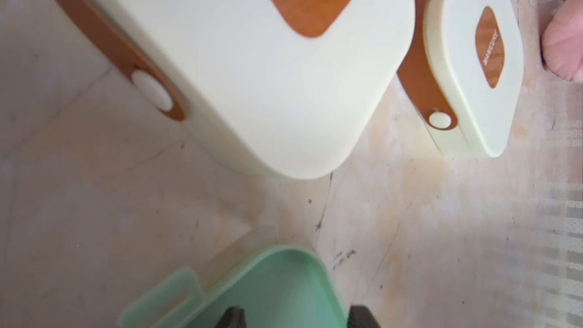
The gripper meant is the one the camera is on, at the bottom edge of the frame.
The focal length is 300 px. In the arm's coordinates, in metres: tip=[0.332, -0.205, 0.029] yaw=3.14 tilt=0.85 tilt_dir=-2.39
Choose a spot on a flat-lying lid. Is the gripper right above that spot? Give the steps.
Flat-lying lid: at (278, 295)
Going straight down, the gripper lands at: (270, 309)
Offset right in the image ≈ 0.004 m
Offset up in the image ≈ 0.004 m
Image right, in the arm's axes = (cos(yaw), sin(yaw)) = (cos(3.14), sin(3.14)) = (-1.000, 0.002)
Image up, in the arm's axes = (-sin(yaw), cos(yaw)) = (-0.002, -1.000)
Move = offset right * image right + offset up * image up = 0.004 * (-1.000, 0.002) + 0.004 * (-0.002, -1.000) = (-0.004, -0.004) m
New position = tip + move = (0.332, -0.205) + (-0.004, -0.004) = (0.328, -0.209) m
Length of the move = sqrt((-0.004)^2 + (-0.004)^2) = 0.006 m
Lined up (within 0.02 m)? 0.006 < 0.02, so yes
